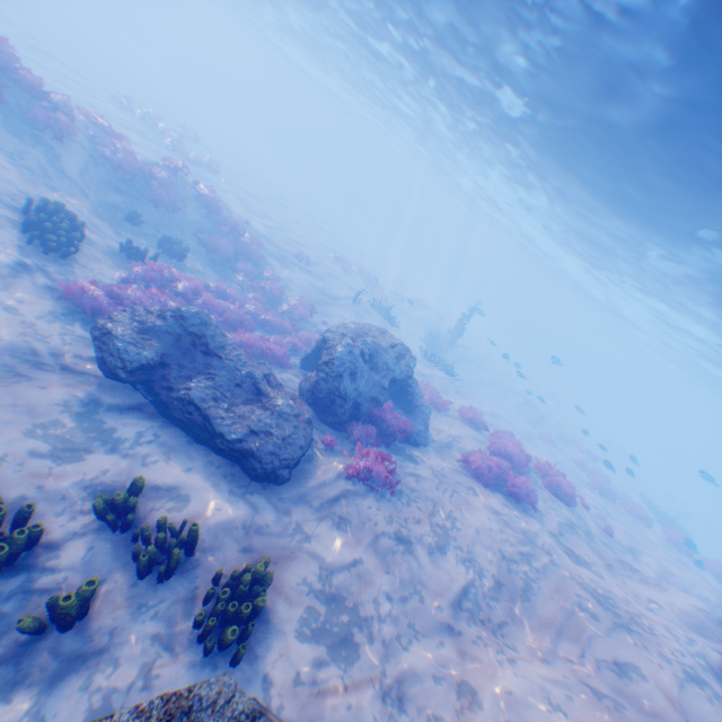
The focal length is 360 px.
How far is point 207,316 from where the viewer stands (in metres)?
8.27

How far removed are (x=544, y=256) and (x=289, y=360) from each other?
1758 inches

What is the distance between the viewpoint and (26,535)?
4.48 m

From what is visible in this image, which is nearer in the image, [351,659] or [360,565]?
[351,659]

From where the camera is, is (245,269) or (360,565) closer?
(360,565)

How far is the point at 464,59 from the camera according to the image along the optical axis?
1638cm

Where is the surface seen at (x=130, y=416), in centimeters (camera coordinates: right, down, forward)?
(-456, 110, 714)

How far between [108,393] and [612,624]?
438 inches

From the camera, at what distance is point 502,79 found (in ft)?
51.1

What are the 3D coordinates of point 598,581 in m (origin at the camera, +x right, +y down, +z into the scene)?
(5.85, 5.43, 8.89)

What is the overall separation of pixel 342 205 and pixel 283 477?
7638cm

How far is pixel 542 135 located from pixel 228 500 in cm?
2076

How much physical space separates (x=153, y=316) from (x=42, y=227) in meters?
4.89

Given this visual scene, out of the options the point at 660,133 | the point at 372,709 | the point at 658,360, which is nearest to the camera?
the point at 372,709

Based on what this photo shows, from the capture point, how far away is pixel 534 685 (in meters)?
5.74

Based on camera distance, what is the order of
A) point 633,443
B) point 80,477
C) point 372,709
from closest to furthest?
1. point 372,709
2. point 80,477
3. point 633,443

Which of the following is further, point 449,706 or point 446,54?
point 446,54

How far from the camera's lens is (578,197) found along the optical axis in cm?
2131

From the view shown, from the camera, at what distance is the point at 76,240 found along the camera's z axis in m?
10.0

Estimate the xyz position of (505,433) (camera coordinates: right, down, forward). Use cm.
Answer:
(682, 342, 1698)

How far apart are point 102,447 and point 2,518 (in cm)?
189

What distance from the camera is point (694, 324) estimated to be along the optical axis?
27.0 meters

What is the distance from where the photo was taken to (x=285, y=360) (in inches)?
498
